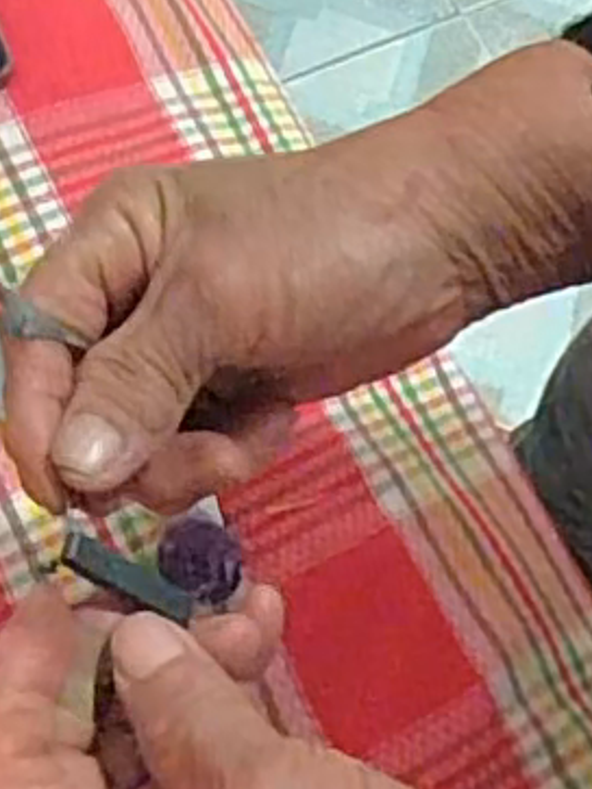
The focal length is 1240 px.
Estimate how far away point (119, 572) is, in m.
0.282
